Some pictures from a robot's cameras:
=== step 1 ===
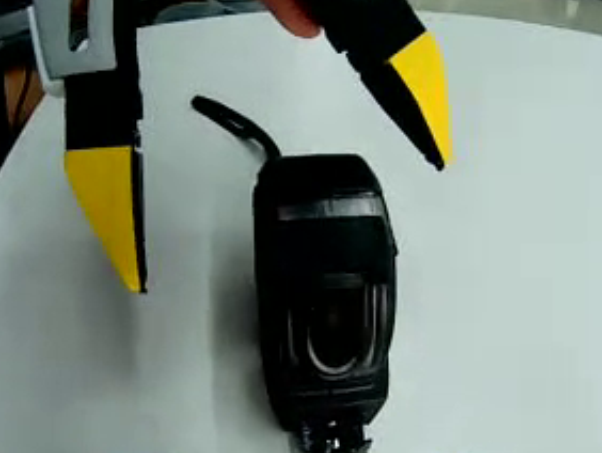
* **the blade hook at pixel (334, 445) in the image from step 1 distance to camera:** 0.149 meters
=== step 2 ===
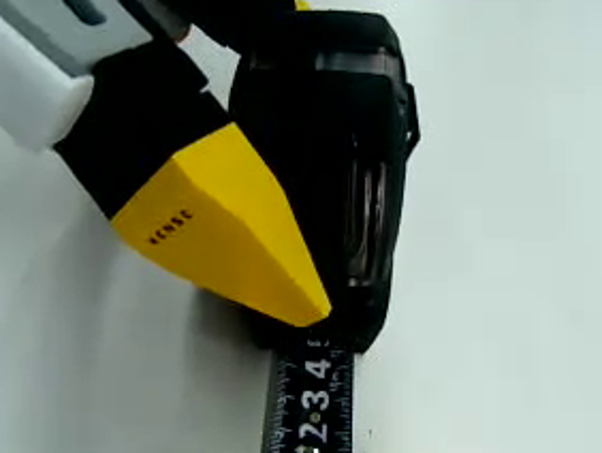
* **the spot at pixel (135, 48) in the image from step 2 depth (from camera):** 0.079 meters
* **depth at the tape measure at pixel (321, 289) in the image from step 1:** 0.135 meters
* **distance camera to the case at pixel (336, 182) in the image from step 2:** 0.104 meters
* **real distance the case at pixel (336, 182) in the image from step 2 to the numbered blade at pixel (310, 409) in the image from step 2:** 0.059 meters
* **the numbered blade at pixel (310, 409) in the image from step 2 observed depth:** 0.112 meters
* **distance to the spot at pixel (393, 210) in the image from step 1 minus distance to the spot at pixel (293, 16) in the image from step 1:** 0.098 meters
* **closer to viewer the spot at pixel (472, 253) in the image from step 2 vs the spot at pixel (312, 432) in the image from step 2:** the spot at pixel (312, 432) in the image from step 2
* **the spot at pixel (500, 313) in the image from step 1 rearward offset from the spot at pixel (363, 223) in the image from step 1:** 0.067 meters
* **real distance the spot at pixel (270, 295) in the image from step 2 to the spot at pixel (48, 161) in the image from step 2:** 0.176 meters
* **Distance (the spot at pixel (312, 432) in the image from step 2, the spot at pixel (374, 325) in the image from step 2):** 0.034 meters
